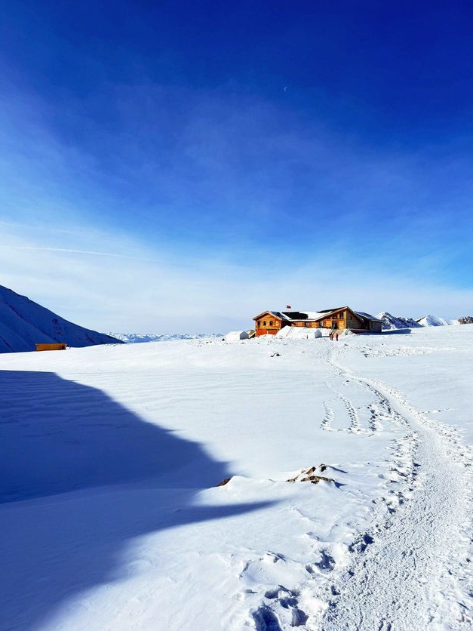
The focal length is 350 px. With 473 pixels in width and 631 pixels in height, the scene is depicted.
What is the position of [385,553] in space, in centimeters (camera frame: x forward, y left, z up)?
(311, -134, -216)

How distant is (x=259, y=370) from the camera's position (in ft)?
72.1

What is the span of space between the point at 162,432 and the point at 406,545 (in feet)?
22.7

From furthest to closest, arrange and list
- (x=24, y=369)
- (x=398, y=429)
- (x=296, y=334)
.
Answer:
(x=296, y=334)
(x=24, y=369)
(x=398, y=429)

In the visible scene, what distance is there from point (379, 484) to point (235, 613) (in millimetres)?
3326

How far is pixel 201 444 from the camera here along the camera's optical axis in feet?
27.1

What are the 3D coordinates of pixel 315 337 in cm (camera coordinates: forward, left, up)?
(4000, -913, -266)

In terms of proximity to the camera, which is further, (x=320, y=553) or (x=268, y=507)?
(x=268, y=507)

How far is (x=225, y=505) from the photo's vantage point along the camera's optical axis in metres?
4.37

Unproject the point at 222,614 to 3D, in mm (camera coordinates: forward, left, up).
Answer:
(2278, 90, -1982)

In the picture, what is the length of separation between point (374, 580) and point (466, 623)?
627 mm

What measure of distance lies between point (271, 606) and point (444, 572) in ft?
5.08

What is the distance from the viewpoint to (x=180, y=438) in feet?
28.4

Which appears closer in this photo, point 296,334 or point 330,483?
point 330,483

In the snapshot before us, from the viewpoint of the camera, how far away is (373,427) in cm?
904

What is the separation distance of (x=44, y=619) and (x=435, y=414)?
35.1 ft

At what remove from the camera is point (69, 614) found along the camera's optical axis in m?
2.34

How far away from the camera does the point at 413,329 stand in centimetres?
4843

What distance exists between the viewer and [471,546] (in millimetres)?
3231

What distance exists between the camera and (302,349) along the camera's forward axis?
2994 cm

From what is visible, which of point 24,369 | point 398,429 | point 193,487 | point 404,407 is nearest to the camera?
point 193,487

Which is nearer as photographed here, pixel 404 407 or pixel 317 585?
pixel 317 585

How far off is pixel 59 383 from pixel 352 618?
18.0m
